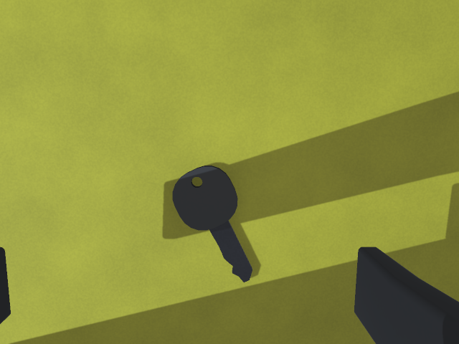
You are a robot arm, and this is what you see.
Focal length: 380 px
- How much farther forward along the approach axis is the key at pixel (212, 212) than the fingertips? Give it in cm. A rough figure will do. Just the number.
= 3
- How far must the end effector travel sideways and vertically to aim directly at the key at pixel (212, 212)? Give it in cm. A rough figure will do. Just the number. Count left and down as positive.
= -1, -1
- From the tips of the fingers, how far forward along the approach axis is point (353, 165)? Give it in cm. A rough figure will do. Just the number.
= 4
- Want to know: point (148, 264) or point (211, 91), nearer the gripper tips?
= point (148, 264)
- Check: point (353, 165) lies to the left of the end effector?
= No.
